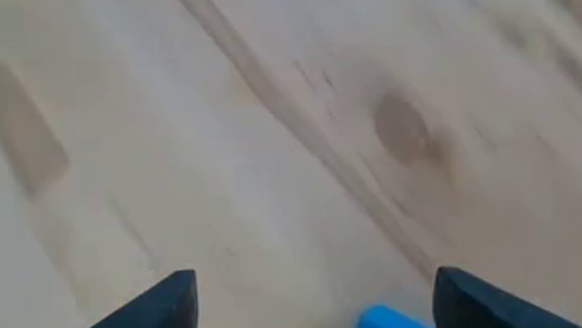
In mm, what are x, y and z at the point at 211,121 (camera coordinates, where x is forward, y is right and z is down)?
(230, -34, -18)

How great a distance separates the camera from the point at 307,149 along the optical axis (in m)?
0.216

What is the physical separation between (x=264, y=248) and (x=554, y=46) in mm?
130

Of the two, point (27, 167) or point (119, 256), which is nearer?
point (119, 256)

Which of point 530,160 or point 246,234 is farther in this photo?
point 246,234

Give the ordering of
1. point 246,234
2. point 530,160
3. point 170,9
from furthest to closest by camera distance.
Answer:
point 170,9 → point 246,234 → point 530,160

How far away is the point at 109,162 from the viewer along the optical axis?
242 mm

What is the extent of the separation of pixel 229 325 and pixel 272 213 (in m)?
0.050

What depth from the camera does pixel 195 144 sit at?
23.0cm

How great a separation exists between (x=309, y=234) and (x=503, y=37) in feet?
0.335

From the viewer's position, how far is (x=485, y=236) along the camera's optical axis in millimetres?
193

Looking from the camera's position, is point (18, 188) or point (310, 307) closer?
point (310, 307)

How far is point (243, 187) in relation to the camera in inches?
8.73

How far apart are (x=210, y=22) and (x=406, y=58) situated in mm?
86

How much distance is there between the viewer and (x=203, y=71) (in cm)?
23.3

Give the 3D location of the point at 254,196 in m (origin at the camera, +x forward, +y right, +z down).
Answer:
(0.220, -0.015, 0.014)

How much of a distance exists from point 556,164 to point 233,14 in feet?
0.458

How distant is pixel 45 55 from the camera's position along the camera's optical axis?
26.0 centimetres

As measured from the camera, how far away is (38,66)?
260mm

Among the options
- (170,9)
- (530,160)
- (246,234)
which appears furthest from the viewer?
(170,9)

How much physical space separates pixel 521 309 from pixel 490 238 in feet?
0.371

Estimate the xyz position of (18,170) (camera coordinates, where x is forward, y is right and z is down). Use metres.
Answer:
(0.258, -0.134, 0.003)

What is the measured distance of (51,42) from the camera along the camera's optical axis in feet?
0.851
